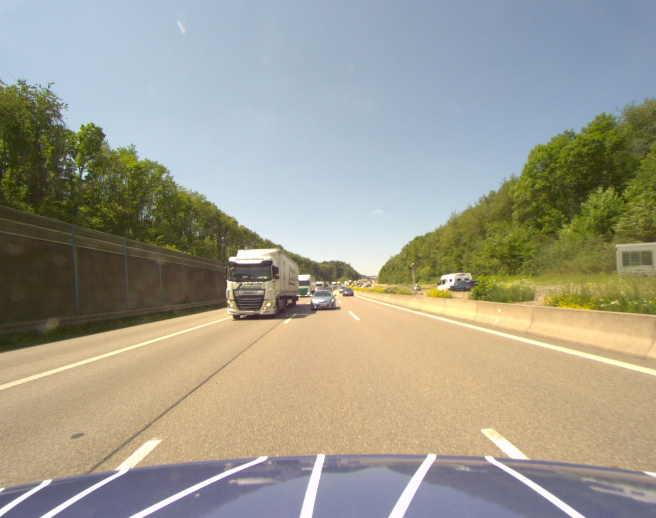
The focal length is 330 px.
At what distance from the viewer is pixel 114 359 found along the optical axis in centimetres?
818

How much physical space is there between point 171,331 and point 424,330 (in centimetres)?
1050

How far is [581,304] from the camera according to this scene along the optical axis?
348 inches

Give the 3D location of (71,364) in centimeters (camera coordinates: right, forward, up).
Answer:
(-634, 775, -262)

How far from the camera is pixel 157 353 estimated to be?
8.94 m

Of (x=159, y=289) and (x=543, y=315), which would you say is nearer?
(x=543, y=315)

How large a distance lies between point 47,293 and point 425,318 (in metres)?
16.6

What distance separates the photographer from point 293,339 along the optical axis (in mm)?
10631

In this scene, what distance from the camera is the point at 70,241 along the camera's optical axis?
1530cm

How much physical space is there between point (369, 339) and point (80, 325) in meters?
12.1

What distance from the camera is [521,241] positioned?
5719 cm

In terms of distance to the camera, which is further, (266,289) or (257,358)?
(266,289)

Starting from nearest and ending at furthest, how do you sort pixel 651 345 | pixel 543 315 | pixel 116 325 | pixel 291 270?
pixel 651 345 < pixel 543 315 < pixel 116 325 < pixel 291 270

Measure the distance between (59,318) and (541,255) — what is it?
192 feet

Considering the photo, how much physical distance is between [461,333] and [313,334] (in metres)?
5.08

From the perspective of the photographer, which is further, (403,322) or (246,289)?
(246,289)

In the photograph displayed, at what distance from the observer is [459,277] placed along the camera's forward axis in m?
34.4

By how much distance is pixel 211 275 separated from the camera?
1309 inches

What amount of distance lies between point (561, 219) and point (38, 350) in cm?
6454

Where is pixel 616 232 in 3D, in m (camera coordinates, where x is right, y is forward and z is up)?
(36.13, 42.44, 3.11)

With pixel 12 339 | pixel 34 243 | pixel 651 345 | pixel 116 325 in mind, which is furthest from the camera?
pixel 116 325

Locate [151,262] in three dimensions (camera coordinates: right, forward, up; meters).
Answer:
(-12.01, 22.14, -0.29)

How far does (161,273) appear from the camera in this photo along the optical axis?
23399mm
